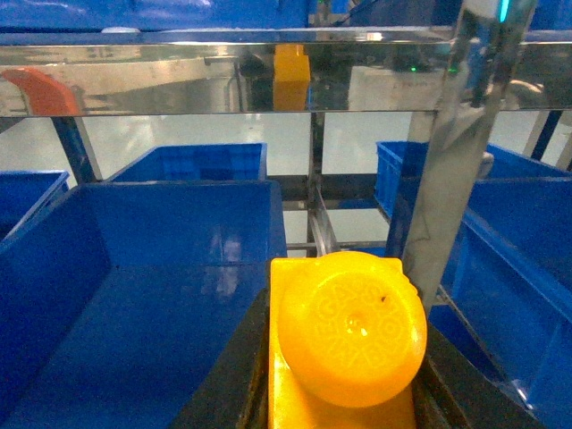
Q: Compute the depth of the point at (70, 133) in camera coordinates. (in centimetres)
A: Approximately 96.7 centimetres.
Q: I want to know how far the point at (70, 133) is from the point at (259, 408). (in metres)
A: Approximately 1.112 metres.
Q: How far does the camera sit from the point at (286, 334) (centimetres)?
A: Approximately 6.8 centimetres.
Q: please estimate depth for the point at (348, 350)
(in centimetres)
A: Approximately 6.4 centimetres.
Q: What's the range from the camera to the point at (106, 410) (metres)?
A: Approximately 0.439 metres.
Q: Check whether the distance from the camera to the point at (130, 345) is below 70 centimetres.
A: Yes.
